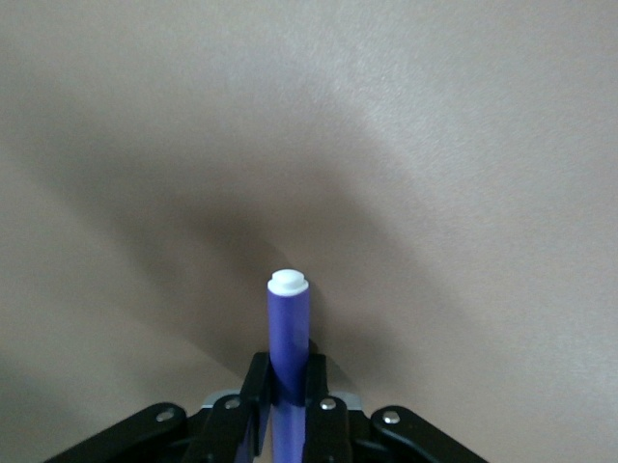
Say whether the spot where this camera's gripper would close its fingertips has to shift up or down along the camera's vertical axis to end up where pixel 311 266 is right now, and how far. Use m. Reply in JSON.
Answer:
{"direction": "up", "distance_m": 0.050}

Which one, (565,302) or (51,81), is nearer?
(51,81)

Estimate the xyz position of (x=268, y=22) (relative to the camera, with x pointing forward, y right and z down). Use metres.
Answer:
(0.121, -0.014, -0.069)

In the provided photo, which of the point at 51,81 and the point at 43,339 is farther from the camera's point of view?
the point at 43,339

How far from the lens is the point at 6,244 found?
0.141 m

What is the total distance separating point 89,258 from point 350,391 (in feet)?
0.385

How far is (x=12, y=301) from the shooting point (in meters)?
0.147

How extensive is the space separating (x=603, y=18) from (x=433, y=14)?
0.181ft

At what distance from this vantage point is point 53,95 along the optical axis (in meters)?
0.127

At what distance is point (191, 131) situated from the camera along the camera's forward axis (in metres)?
0.130

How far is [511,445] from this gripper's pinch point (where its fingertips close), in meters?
0.104

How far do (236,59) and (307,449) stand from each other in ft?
0.388

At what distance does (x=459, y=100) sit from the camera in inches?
5.01

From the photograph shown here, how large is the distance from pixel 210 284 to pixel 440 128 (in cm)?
10.2

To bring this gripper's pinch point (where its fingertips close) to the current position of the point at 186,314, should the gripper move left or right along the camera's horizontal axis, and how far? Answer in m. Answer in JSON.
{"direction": "left", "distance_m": 0.039}

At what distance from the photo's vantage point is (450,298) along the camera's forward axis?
0.147 meters

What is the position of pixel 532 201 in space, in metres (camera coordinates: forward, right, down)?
(0.137, 0.081, -0.013)

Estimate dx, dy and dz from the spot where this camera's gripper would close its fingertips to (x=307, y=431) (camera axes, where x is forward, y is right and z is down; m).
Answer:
(-0.060, 0.009, -0.007)

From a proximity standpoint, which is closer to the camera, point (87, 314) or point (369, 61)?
point (369, 61)

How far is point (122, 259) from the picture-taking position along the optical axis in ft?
0.467

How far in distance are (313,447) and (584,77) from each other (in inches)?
5.66

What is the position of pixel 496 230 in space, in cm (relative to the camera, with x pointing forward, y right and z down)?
(13.9, 6.9, -0.2)

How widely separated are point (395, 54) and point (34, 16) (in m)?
0.118

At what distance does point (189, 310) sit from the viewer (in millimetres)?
148

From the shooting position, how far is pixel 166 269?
0.471ft
